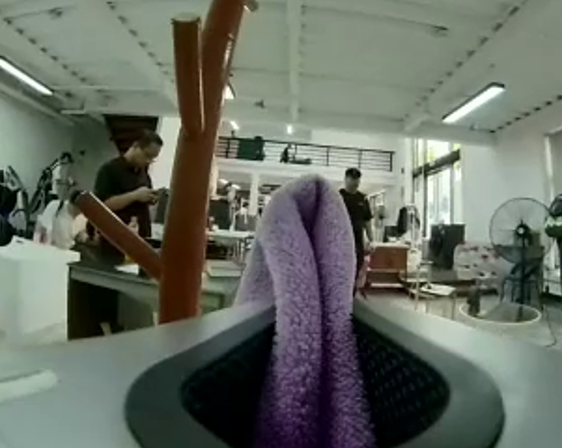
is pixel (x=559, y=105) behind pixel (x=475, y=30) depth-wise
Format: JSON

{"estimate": true}

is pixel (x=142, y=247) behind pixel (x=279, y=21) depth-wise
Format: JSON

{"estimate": false}

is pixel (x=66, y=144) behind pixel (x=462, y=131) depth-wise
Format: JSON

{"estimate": true}

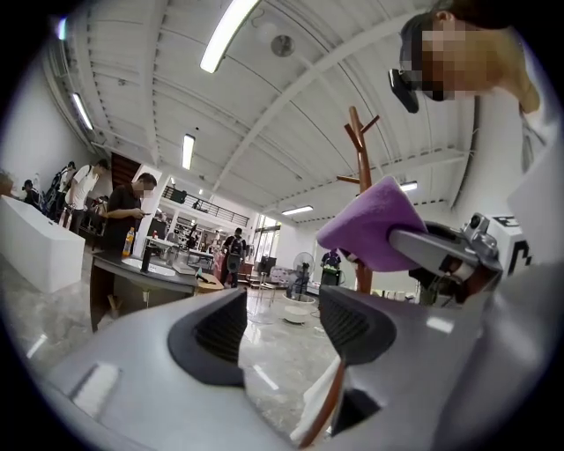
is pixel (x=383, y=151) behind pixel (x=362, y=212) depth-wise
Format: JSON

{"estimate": true}

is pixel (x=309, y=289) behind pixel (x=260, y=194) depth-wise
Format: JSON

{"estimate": true}

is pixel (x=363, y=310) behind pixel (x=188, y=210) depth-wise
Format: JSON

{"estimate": false}

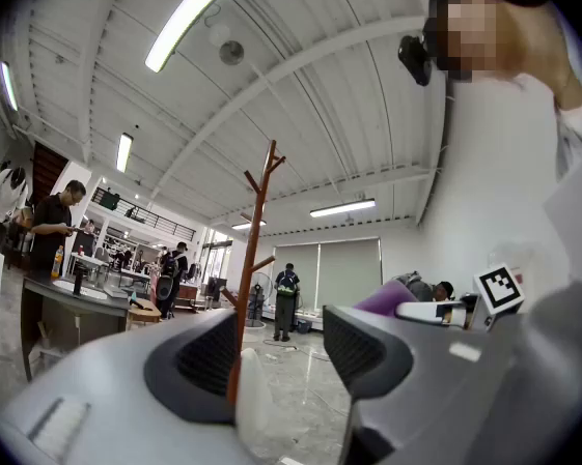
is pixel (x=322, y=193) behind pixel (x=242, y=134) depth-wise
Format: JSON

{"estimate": true}

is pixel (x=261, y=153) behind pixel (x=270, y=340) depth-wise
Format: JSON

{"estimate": false}

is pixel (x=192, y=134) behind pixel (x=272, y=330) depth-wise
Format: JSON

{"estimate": false}

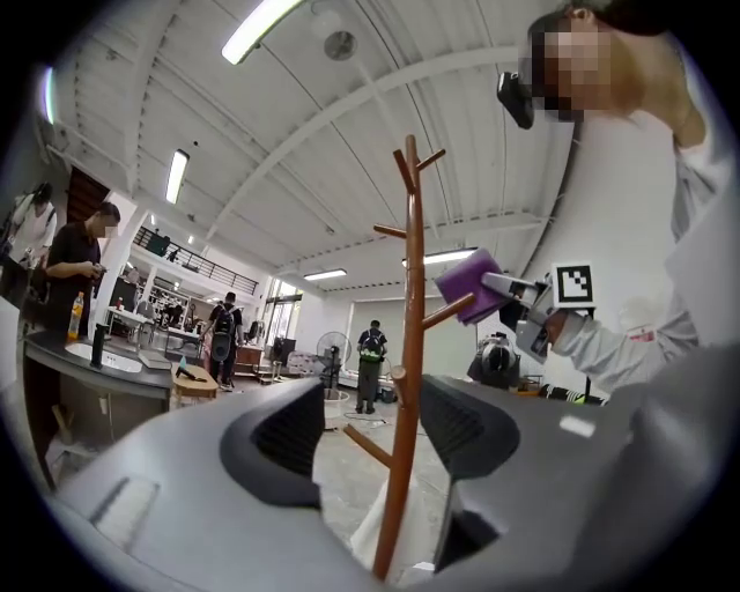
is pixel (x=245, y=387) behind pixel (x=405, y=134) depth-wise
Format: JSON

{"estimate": true}

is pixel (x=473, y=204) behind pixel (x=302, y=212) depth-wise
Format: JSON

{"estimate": false}

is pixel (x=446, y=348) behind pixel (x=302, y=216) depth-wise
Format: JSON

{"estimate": true}

